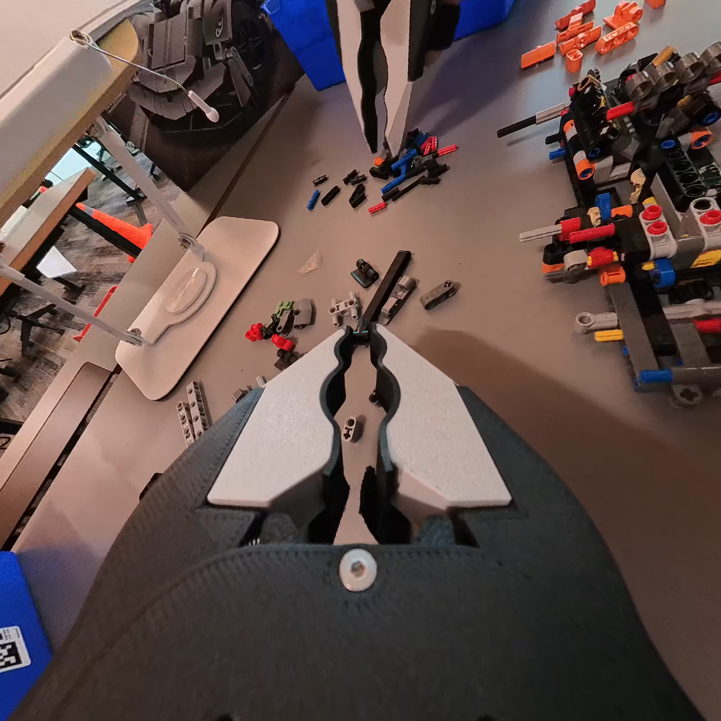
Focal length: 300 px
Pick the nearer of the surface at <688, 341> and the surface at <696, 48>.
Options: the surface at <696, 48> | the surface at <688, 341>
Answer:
the surface at <688, 341>
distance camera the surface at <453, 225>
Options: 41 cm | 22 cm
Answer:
22 cm
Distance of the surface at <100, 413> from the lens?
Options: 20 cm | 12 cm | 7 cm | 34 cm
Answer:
34 cm
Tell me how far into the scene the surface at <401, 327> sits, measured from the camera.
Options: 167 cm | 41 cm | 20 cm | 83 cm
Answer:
20 cm
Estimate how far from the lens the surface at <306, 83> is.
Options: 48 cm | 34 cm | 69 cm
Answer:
48 cm
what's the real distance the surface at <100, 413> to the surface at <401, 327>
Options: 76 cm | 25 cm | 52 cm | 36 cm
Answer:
36 cm
